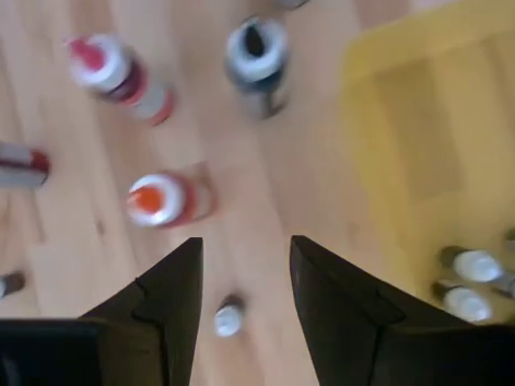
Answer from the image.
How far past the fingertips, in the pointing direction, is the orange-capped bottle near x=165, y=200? ~0.08 m
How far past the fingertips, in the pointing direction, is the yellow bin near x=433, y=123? ~0.16 m
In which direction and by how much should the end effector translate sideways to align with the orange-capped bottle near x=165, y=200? 0.04 m to the left
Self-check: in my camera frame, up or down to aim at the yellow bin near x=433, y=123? up
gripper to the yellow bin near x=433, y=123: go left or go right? right
